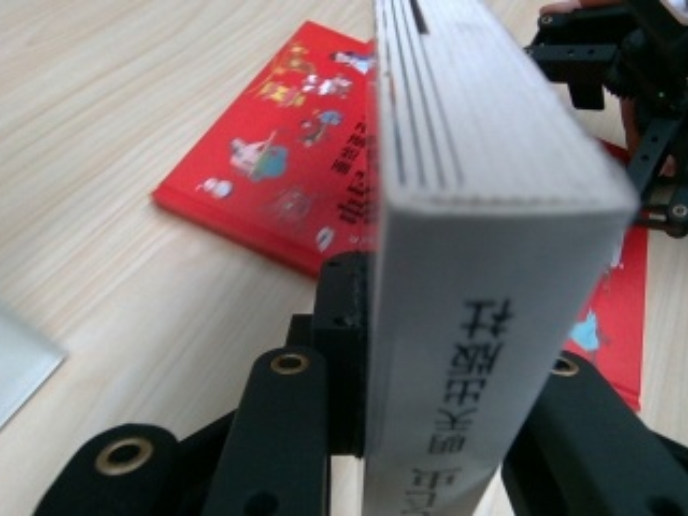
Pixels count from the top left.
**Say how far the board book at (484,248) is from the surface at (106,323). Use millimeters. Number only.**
200

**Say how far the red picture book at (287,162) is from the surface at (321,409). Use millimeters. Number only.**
199

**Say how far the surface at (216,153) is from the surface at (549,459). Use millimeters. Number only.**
222

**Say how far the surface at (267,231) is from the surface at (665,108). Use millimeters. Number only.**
191

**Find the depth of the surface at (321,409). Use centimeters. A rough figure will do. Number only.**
6

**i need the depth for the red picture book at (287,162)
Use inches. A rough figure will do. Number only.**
10

